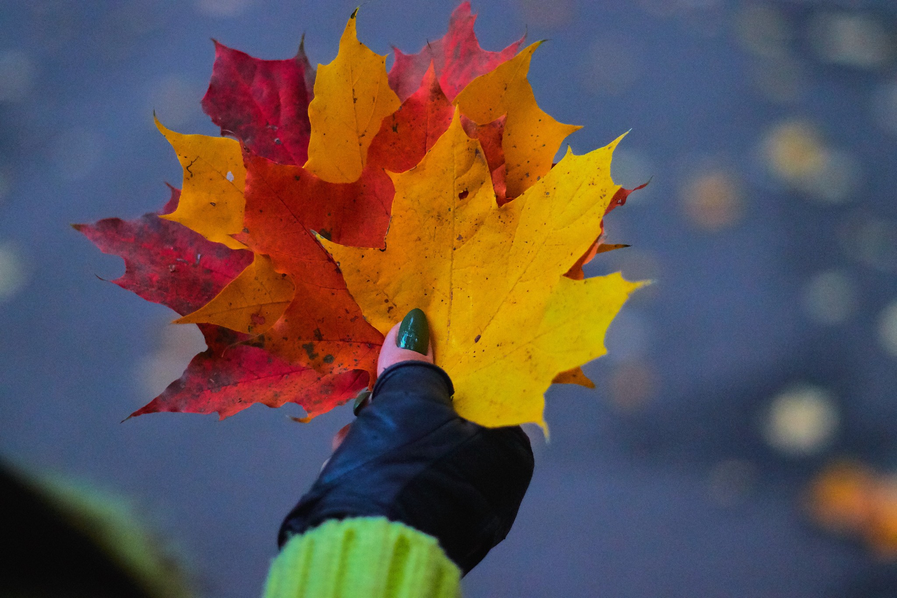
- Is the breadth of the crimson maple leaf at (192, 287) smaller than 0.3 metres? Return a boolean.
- true
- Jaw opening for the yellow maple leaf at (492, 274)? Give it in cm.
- 11.6 centimetres
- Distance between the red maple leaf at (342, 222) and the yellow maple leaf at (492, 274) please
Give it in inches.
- 2.9 inches
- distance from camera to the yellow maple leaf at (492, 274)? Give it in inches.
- 12.5 inches
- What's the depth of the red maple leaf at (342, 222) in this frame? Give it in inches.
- 13.4 inches
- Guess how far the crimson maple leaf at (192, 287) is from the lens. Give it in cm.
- 35.4 centimetres
